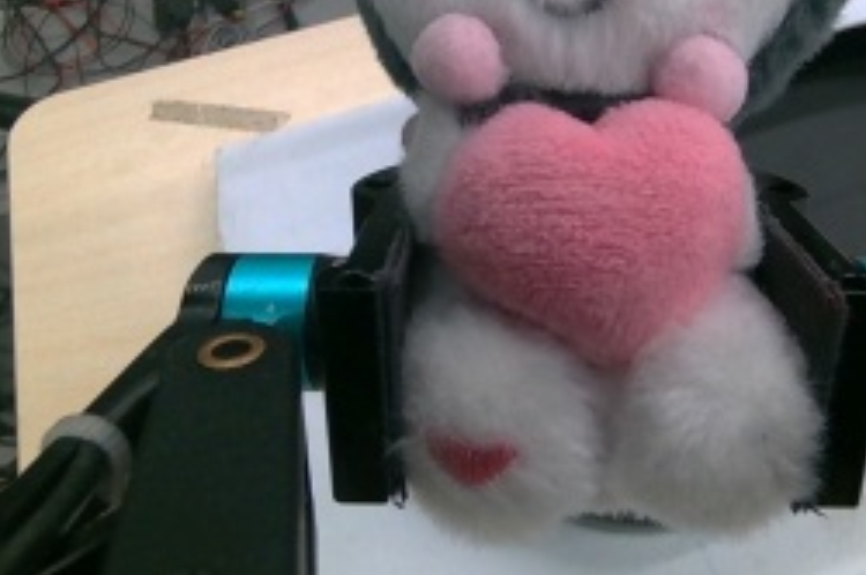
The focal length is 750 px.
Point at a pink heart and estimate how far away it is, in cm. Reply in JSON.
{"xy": [594, 213], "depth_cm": 5.7}
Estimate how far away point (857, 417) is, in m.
0.067
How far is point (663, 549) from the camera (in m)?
0.256
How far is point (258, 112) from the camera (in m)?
0.368
